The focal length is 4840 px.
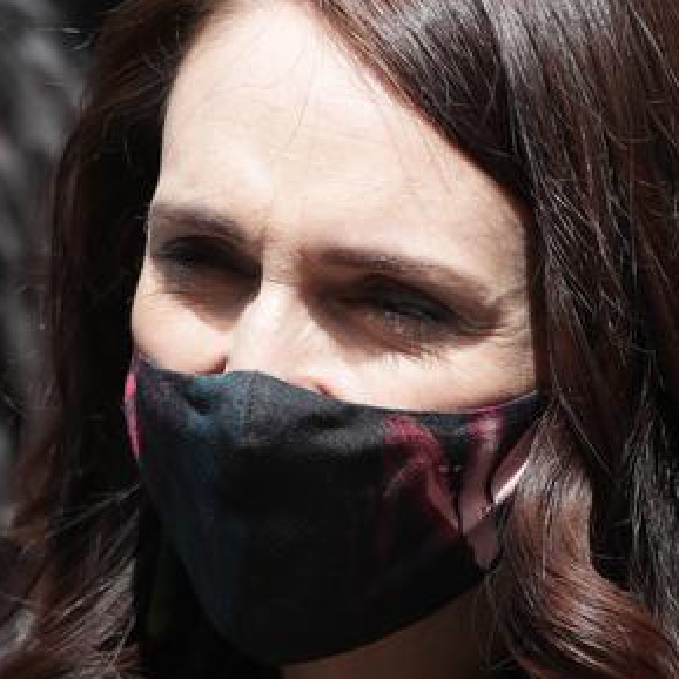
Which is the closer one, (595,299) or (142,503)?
(595,299)

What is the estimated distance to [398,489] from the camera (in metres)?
3.43

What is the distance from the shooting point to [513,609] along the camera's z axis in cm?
348

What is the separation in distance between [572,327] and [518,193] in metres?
0.11

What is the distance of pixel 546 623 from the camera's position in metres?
3.41

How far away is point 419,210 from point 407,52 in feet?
0.37

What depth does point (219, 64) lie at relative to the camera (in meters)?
3.62

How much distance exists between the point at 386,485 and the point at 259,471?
9 centimetres

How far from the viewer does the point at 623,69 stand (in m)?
3.46

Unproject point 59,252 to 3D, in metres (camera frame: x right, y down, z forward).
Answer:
(-0.24, -0.07, 4.13)

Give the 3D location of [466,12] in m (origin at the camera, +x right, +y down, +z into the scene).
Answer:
(0.09, -0.23, 3.42)

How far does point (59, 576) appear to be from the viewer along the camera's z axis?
13.5 feet

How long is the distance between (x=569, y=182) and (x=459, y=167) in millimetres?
79

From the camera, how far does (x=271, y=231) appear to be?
344 cm

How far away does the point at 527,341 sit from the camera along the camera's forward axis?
3484mm

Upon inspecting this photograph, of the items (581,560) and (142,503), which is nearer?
(581,560)

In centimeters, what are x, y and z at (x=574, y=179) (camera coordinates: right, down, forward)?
(17, -11, 342)

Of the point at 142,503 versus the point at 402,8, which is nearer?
the point at 402,8

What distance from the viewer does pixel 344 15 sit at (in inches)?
137

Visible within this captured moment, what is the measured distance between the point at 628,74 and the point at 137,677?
78 centimetres

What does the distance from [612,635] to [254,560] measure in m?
0.28
